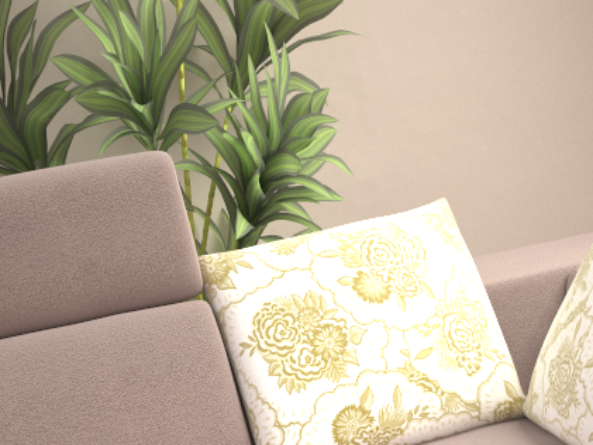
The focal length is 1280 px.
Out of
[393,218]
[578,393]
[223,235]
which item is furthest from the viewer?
[223,235]

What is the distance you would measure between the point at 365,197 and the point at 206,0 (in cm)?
62

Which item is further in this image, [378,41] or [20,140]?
[378,41]

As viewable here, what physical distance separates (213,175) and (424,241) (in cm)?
57

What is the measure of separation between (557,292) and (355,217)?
3.07ft

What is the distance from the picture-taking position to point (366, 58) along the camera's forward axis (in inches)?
132

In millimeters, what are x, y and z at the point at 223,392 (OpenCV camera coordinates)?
(-128, 293, 2221)

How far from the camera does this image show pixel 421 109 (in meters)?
3.41

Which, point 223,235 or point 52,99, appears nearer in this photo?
point 52,99

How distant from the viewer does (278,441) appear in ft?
7.16

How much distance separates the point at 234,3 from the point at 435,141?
746 mm

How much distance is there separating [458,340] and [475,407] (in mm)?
125

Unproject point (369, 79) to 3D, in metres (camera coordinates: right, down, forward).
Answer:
(0.19, -0.35, 3.36)

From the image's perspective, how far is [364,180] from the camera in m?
3.38

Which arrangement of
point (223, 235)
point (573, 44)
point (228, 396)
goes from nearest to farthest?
point (228, 396) < point (223, 235) < point (573, 44)

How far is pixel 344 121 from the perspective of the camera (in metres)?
3.35

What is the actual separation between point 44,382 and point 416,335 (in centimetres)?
65

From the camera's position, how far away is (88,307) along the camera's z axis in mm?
2263

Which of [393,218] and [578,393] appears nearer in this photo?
[578,393]

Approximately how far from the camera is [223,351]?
2262 mm

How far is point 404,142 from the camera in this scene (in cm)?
340

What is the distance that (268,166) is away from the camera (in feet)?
9.01

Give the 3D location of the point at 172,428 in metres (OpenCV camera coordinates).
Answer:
(-0.21, 0.35, 2.18)
